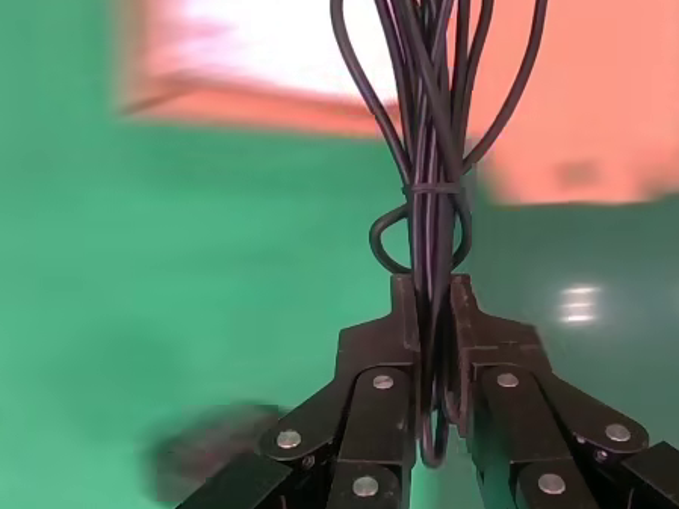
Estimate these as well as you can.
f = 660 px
**Question:** depth from camera for the mouse at <207, 443>
(in mm)
**Answer:** 364 millimetres.

**Question:** Please determine whether the spot at pixel <80, 286> is closer to the camera than the spot at pixel <572, 3>. True or false?
**Answer:** True.

**Question:** Which of the spot at pixel <106, 132> and the spot at pixel <368, 441> is the camera farther from?
**Answer:** The spot at pixel <106, 132>.

**Question:** Please identify which of the spot at pixel <672, 153> and the spot at pixel <360, 343> is nearest the camera.
**Answer:** The spot at pixel <360, 343>.

**Question:** How far into the scene is the spot at pixel <194, 148>, counting from the camera? (in mm)
**Answer:** 358 millimetres.

**Question:** how far away is the mouse at <207, 443> from the spot at pixel <368, 441>
(in mm)
**Answer:** 288 millimetres.

